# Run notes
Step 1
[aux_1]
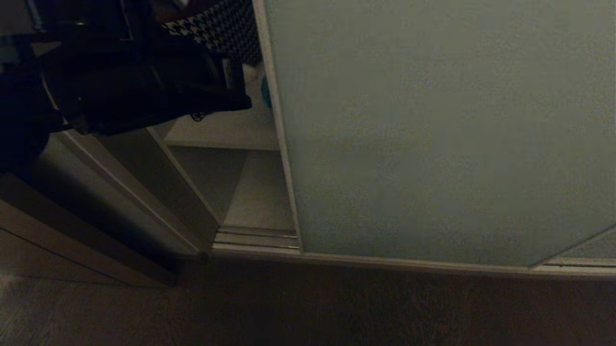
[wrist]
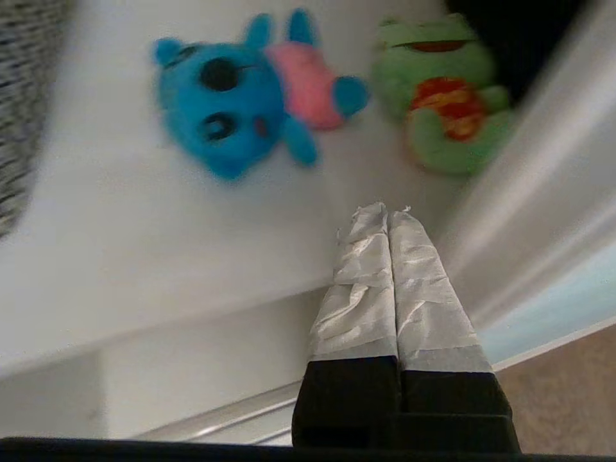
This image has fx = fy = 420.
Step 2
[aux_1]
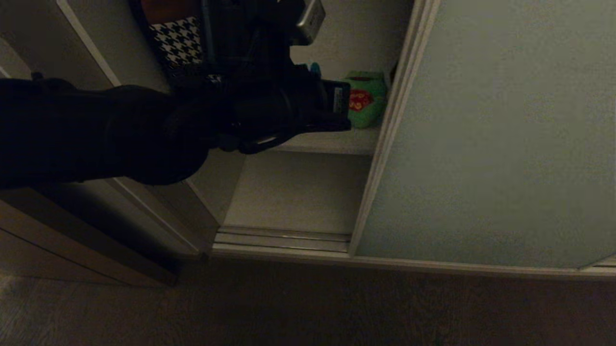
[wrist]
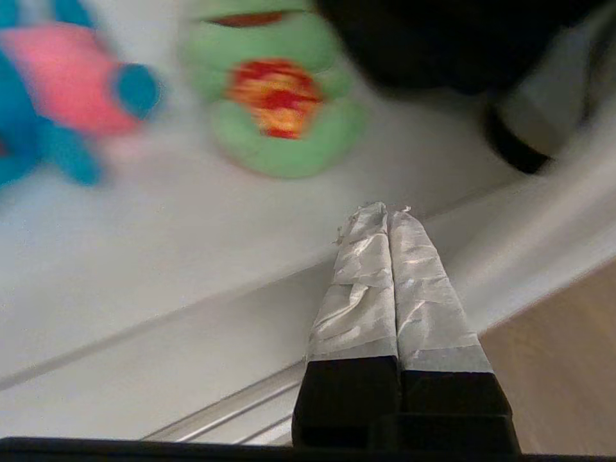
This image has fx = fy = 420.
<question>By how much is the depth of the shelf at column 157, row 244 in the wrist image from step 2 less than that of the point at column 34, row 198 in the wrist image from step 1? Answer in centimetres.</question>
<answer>5.6</answer>
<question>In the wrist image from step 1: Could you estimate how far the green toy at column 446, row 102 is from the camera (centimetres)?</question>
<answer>39.8</answer>
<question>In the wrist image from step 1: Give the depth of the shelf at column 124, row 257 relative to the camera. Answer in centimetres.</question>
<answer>35.0</answer>
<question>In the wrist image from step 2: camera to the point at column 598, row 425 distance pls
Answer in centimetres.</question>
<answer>79.6</answer>
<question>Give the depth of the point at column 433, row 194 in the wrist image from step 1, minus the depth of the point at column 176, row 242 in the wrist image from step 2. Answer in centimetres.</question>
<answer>8.2</answer>
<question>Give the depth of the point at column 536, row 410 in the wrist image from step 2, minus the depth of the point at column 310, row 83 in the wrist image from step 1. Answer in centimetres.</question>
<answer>39.4</answer>
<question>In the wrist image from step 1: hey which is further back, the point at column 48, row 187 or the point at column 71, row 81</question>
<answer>point at column 71, row 81</answer>
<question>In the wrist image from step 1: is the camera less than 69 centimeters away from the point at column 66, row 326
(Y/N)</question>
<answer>Y</answer>
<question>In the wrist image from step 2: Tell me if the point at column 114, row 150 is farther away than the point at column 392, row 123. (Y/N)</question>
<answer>N</answer>
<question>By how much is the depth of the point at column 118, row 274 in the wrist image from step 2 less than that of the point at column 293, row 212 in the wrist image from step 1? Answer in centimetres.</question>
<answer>8.0</answer>
